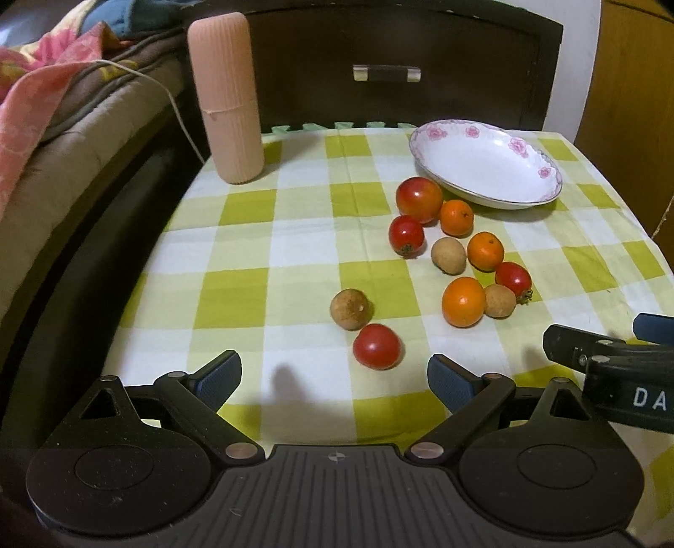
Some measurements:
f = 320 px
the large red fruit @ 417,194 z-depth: 26.0 cm
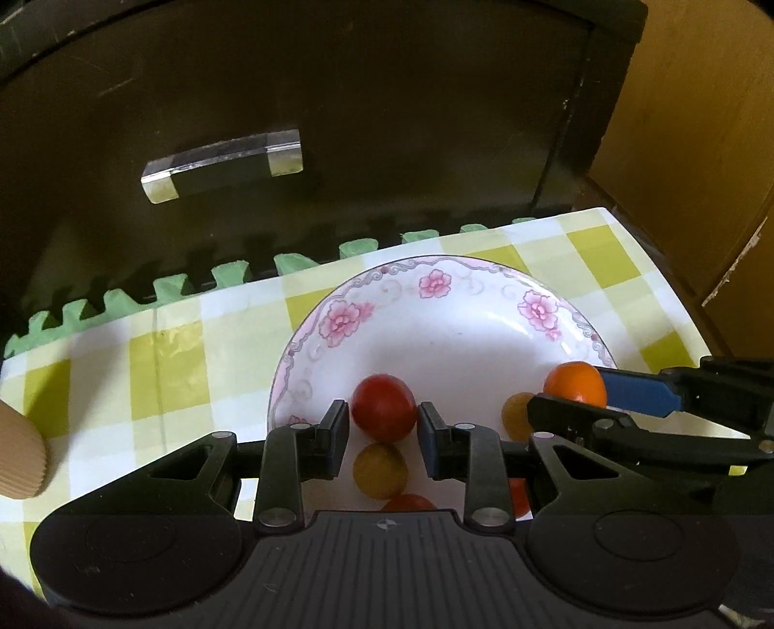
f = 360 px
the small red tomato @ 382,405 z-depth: 14.4 cm
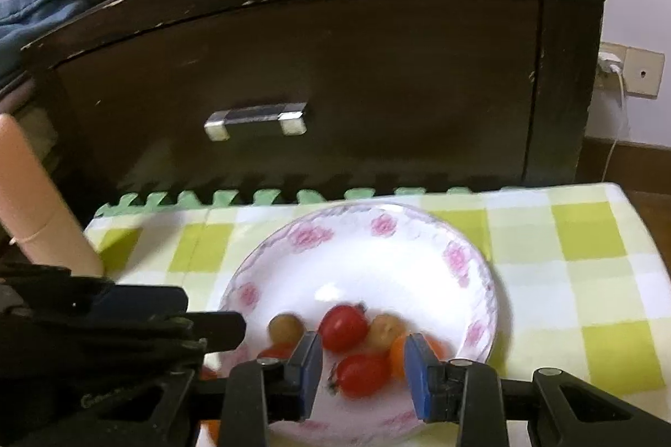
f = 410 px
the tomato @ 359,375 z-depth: 23.1 cm
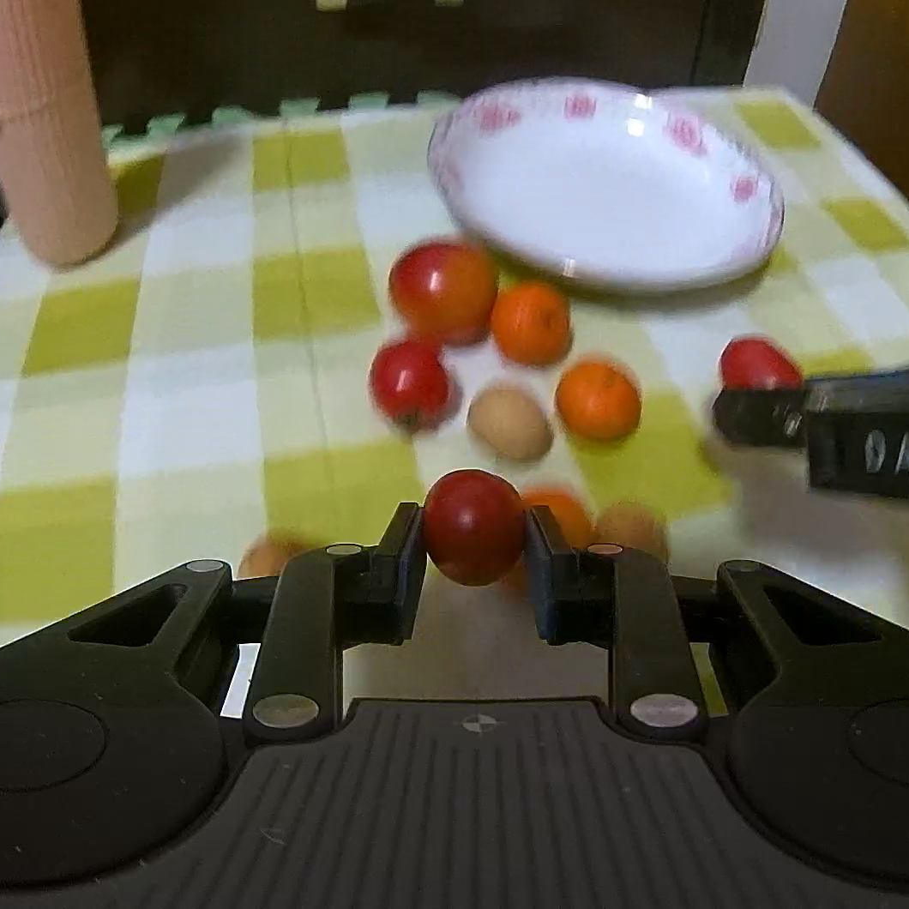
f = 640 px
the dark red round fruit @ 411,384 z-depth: 22.4 cm
